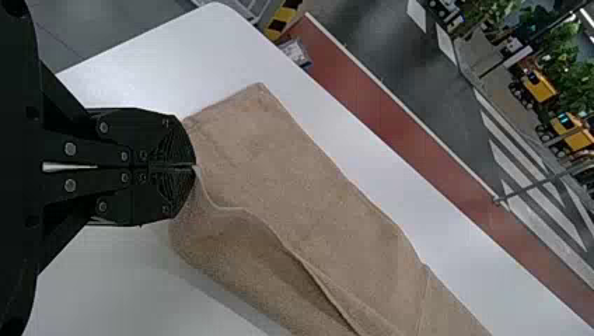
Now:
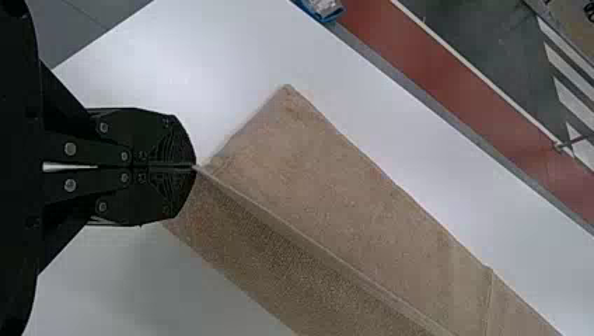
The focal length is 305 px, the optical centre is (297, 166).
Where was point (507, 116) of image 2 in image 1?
[453, 170]
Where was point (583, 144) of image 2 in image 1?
[516, 200]
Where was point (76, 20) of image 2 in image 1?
[43, 42]
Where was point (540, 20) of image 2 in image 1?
[475, 91]
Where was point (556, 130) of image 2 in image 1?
[494, 186]
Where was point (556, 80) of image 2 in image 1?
[491, 142]
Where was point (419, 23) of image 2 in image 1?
[377, 82]
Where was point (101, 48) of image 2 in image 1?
[95, 62]
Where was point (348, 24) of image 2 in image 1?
[314, 76]
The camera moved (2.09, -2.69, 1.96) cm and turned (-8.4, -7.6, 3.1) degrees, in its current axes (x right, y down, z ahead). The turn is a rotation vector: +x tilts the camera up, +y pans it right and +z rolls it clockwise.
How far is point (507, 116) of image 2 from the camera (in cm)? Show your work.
Match in image 1: (453, 170)
Lens distortion: small
Without the rotation = (453, 170) rotated by (8.4, 7.6, -3.1) degrees = (509, 113)
Disparity in y = 113 − 116 = -3 px, too small to triangulate
Depth ≈ 277.0 cm
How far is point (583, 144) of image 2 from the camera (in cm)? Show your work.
Match in image 1: (516, 200)
Lens distortion: small
Without the rotation = (516, 200) rotated by (8.4, 7.6, -3.1) degrees = (584, 142)
Disparity in y = 142 − 144 = -2 px, too small to triangulate
Depth ≈ 334.3 cm
